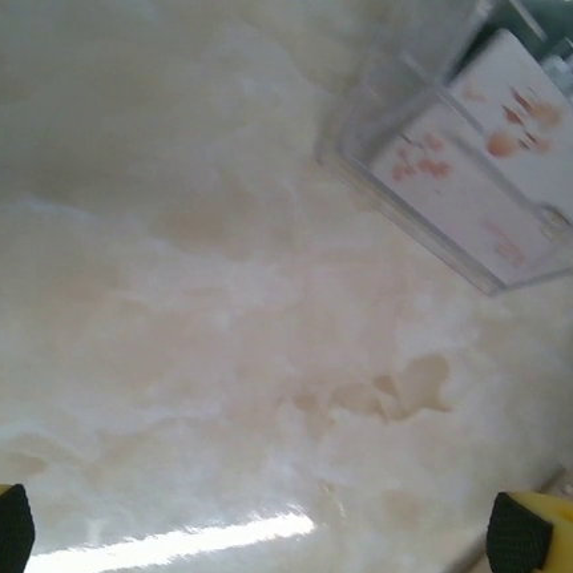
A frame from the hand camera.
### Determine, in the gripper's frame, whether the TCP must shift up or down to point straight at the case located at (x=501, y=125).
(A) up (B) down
A

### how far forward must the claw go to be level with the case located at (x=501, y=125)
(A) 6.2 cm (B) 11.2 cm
B

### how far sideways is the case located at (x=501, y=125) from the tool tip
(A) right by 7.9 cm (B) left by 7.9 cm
A

